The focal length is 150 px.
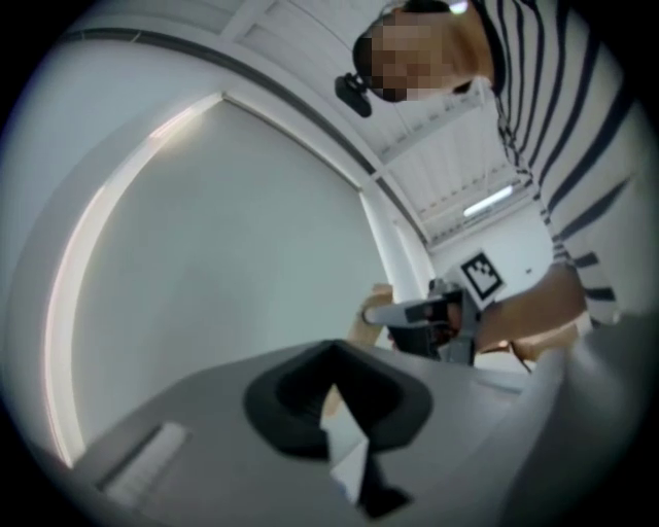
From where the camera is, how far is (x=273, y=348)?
39.2 cm

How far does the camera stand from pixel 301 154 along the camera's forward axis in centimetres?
107.0

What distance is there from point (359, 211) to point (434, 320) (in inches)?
56.95

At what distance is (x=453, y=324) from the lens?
16.5cm

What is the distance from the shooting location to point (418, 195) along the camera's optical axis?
2448 mm

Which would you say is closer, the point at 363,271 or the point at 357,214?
the point at 363,271

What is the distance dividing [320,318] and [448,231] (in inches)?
189.94

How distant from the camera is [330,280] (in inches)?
27.90

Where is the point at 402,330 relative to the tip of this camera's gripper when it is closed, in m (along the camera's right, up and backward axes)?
(0.097, -0.048, -0.099)

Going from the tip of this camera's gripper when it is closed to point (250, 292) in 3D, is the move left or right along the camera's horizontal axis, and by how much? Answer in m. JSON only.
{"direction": "left", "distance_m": 0.242}

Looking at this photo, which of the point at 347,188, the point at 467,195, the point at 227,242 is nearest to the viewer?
the point at 227,242

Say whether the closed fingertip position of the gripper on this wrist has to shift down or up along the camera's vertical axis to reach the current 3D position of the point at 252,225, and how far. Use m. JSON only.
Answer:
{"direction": "up", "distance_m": 0.187}

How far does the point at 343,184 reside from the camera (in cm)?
148.1

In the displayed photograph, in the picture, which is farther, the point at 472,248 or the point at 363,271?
the point at 472,248

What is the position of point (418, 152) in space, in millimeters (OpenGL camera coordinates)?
(1168, 1496, -1671)

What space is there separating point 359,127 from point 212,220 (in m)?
1.777

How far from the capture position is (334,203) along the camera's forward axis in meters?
1.110

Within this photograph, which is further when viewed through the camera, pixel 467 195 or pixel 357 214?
pixel 467 195

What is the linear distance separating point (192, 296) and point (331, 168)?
155.8 centimetres

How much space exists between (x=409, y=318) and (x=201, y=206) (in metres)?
0.595

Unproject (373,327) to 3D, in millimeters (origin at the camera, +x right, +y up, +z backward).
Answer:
(63, -99, -224)

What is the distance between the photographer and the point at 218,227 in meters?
0.406

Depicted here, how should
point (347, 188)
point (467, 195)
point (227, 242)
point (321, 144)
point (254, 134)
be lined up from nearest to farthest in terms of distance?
point (227, 242)
point (254, 134)
point (321, 144)
point (347, 188)
point (467, 195)

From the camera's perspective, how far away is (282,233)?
0.607 metres

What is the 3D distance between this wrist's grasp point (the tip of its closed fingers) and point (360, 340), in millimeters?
129

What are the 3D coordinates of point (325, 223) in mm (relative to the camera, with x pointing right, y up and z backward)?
(-36, 233, -897)

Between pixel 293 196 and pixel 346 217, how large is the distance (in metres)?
0.506
